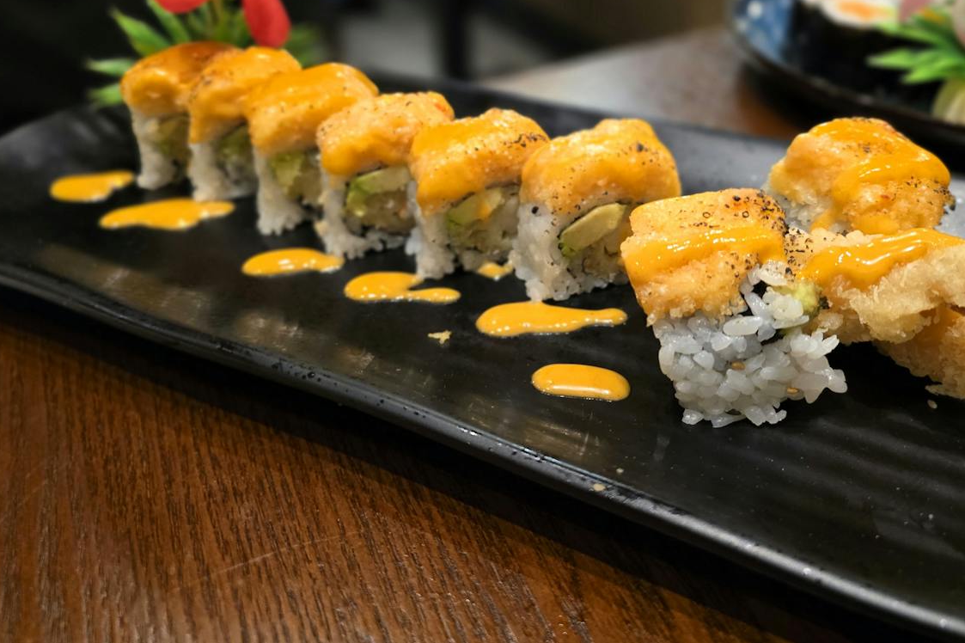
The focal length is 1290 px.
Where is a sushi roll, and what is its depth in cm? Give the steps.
Position in the image: (728, 305)
Edges: (674, 200), (782, 418)
Span in pixels = sqrt((782 - 674)^2 + (418 - 200)^2) = 243 px
Physical span: about 5.6 cm
Depth = focal length * physical span / span in pixels = 1290 * 5.6 / 243 = 29.7 cm
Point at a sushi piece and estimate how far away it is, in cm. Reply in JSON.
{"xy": [953, 316], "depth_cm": 29.9}
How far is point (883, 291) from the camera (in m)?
0.299
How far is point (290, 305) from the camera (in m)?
0.350
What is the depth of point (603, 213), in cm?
34.4
